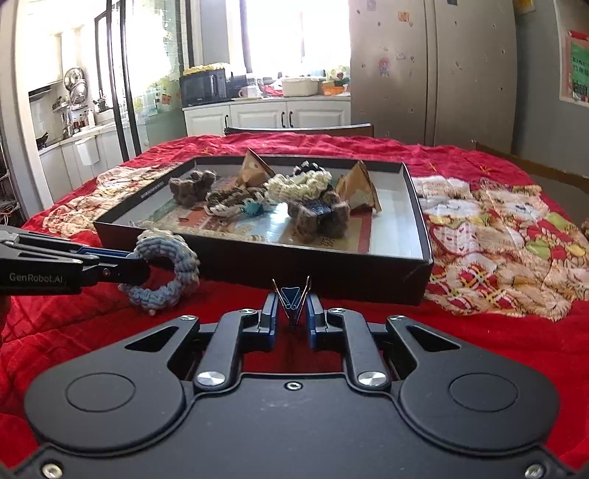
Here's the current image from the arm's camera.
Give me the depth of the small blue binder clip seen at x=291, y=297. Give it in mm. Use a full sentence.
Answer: The depth of the small blue binder clip seen at x=291, y=297 is 136 mm.
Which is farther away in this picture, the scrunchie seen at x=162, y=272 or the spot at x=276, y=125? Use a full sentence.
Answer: Ranking the scrunchie seen at x=162, y=272 and the spot at x=276, y=125 by depth, the farther comes out as the spot at x=276, y=125.
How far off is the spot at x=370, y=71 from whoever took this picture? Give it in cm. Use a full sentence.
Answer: From the viewpoint of this photo, the spot at x=370, y=71 is 115.3 cm away.
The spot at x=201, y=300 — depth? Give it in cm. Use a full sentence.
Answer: The spot at x=201, y=300 has a depth from the camera of 19.9 cm.
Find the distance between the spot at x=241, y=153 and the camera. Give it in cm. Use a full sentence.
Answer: The spot at x=241, y=153 sits 54.1 cm from the camera.
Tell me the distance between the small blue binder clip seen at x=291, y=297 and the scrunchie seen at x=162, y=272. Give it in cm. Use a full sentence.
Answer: distance from the small blue binder clip seen at x=291, y=297 to the scrunchie seen at x=162, y=272 is roughly 14.4 cm
